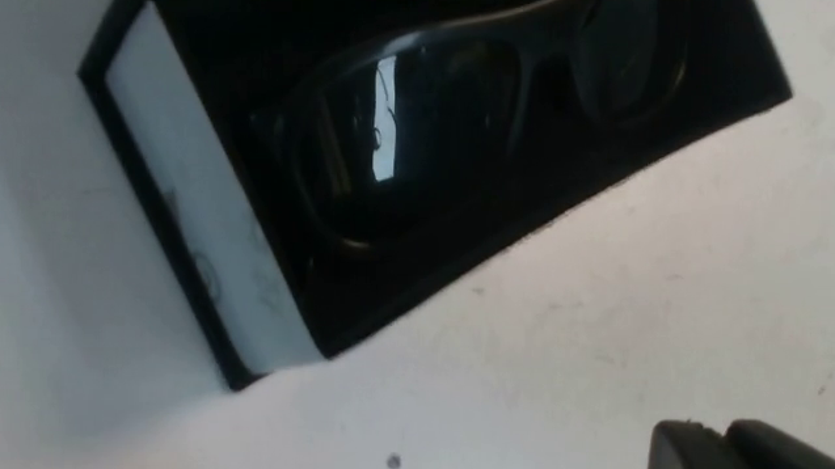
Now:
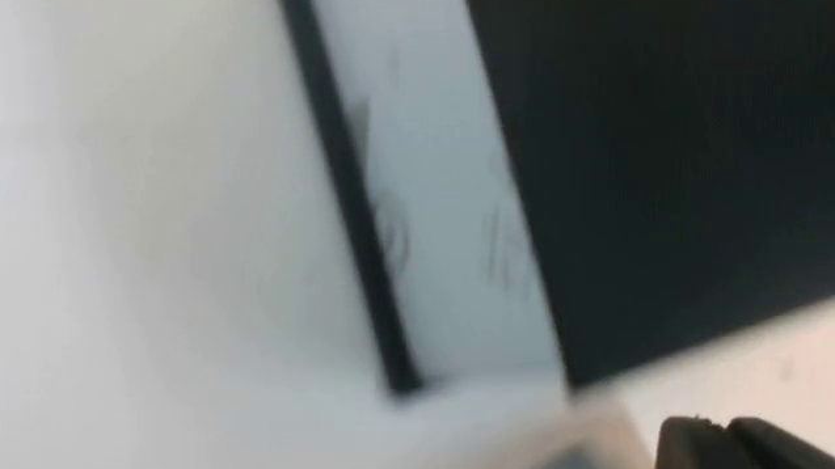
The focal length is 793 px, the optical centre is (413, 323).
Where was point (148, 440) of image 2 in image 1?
out of view
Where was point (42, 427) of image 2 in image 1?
out of view
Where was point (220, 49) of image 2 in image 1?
[26, 37]
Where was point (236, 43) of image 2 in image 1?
[38, 33]
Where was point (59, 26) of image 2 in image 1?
out of view
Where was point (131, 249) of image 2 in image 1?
out of view
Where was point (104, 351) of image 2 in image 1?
out of view
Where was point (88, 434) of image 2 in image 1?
out of view
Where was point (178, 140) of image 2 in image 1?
out of view
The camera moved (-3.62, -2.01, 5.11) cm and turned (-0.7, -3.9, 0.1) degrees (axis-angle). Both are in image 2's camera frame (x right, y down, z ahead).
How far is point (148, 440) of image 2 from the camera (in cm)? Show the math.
Match in image 1: out of view, so can't triangulate
Depth: about 8.9 cm
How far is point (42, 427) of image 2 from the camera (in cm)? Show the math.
Match in image 1: out of view, so can't triangulate
Depth: about 8.4 cm
